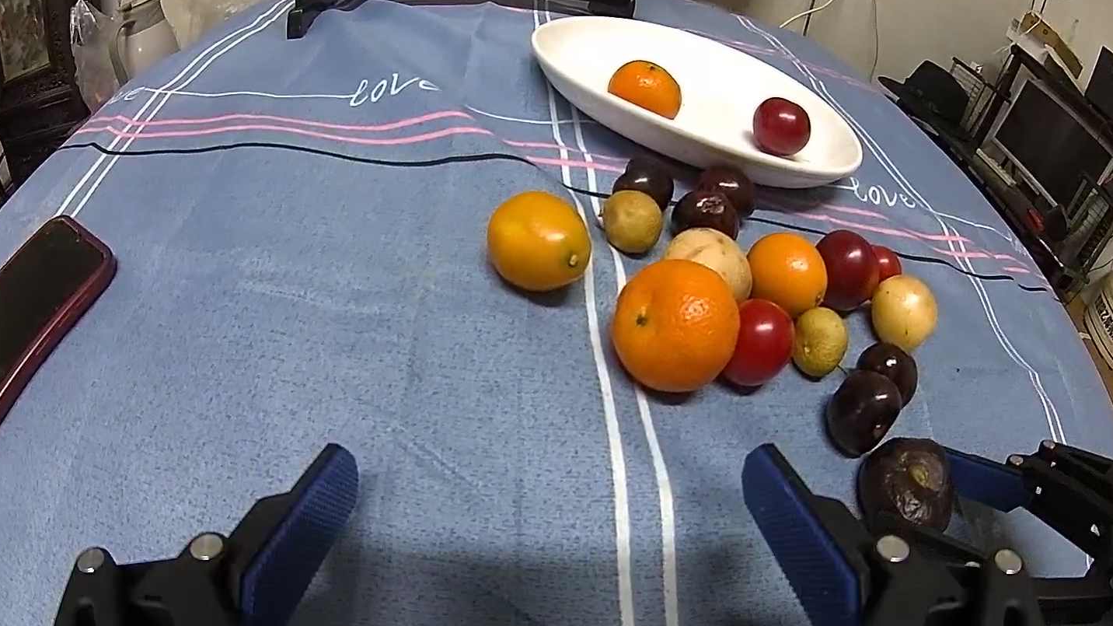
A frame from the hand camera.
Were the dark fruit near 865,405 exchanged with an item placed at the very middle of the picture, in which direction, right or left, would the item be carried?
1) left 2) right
2)
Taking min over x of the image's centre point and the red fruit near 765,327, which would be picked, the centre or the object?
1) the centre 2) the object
1)
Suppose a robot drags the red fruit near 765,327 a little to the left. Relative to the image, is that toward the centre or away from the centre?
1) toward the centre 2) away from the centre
1)
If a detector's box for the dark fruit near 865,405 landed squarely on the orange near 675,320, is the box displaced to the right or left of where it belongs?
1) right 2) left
2)
